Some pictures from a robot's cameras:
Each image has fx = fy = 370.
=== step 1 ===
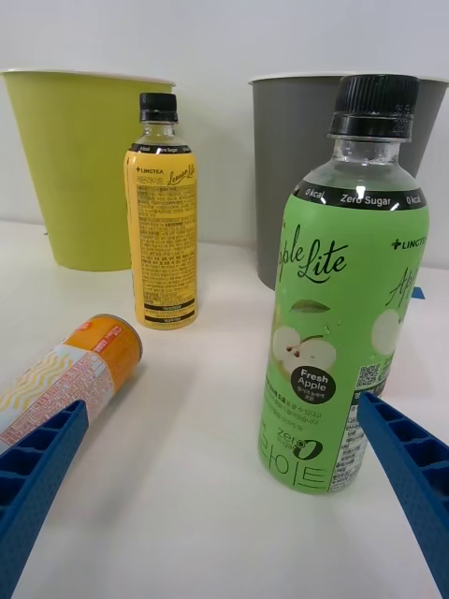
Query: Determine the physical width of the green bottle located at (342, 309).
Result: To fit around the green bottle located at (342, 309), the fingers should spread 58 mm.
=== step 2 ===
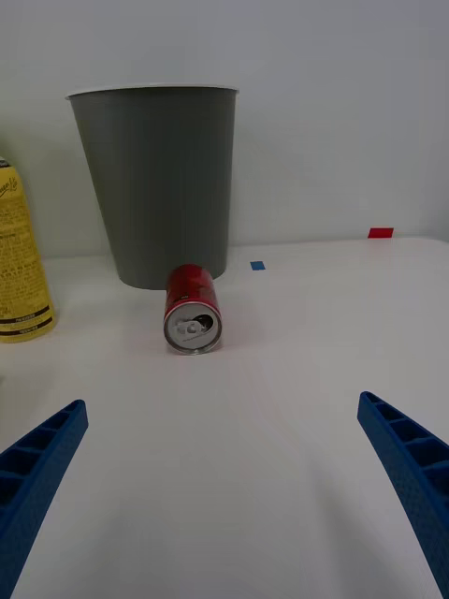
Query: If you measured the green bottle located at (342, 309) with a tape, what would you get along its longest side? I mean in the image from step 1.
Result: Measured along its longest side, the green bottle located at (342, 309) is about 204 mm.
